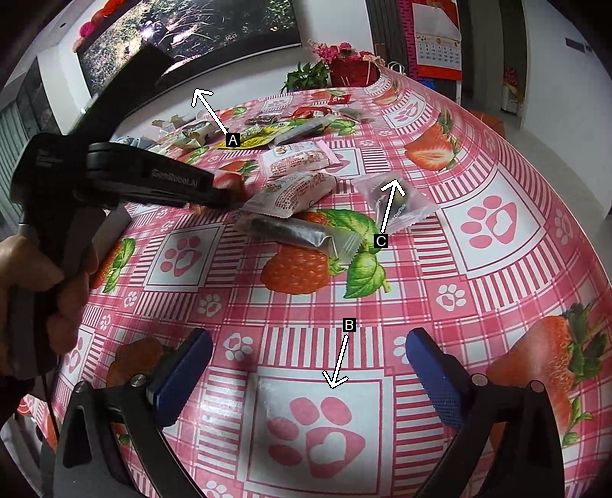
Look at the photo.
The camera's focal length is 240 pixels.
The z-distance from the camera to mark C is fourteen centimetres.
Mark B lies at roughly nine centimetres from the camera.
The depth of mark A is one hundred twelve centimetres.
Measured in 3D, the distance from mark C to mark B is thirteen centimetres.
